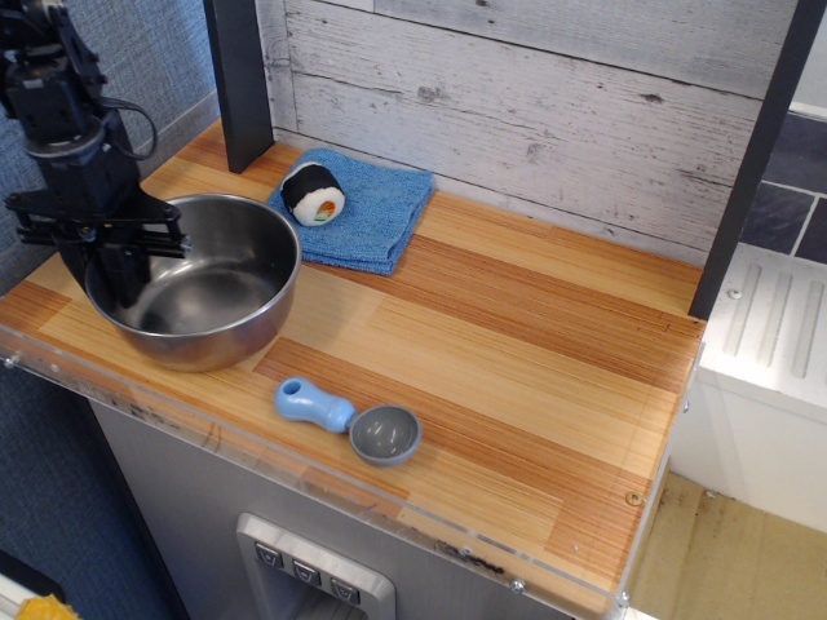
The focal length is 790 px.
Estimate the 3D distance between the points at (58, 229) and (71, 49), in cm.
11.6
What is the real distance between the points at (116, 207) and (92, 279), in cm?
5.4
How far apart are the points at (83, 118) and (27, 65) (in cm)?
3.5
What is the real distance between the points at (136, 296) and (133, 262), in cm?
2.5
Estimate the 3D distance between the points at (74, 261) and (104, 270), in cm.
2.5
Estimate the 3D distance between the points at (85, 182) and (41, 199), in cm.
5.0
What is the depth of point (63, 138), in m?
0.400
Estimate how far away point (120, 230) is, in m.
0.440
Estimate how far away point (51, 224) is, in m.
0.459
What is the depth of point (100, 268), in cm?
47.2
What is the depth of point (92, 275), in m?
0.465
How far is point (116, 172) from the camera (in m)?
0.438
